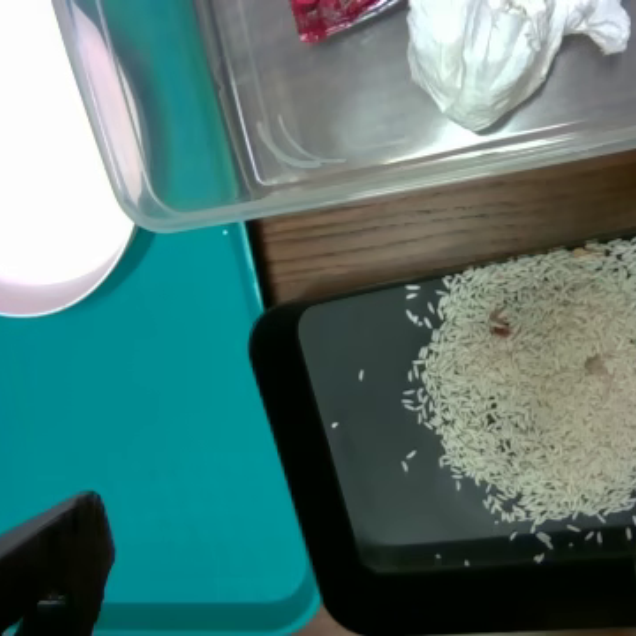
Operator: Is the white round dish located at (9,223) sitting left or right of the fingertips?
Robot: Left, judging by the image.
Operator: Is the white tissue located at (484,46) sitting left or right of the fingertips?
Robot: Right, judging by the image.
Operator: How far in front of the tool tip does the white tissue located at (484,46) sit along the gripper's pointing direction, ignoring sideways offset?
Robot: Still 0.17 m.
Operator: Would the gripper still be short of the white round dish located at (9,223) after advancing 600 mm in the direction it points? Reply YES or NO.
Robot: NO
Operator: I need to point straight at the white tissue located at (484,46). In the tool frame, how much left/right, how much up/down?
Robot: Go 0.04 m right and 0.07 m up.
